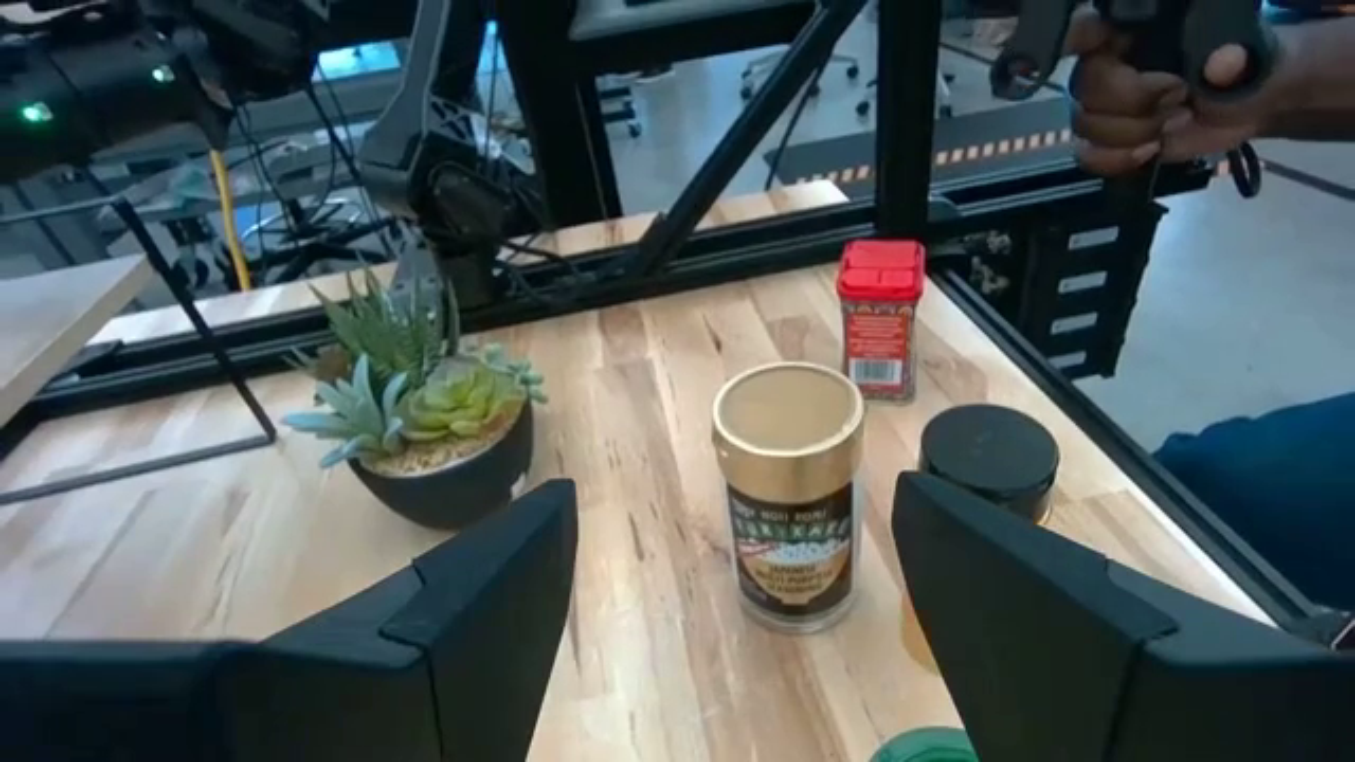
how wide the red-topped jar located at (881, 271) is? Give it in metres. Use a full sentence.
Side to side, the width of the red-topped jar located at (881, 271) is about 0.039m.
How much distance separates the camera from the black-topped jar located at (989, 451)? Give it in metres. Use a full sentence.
From the lens, the black-topped jar located at (989, 451) is about 0.231m away.
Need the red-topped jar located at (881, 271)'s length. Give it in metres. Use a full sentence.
Tip to tip, the red-topped jar located at (881, 271) measures about 0.098m.
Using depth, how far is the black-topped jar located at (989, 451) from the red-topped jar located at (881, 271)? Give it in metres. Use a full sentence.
The real-world distance between the black-topped jar located at (989, 451) and the red-topped jar located at (881, 271) is approximately 0.193m.
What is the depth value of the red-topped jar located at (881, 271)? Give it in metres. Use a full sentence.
Seen from the camera, the red-topped jar located at (881, 271) lies at a depth of 0.401m.
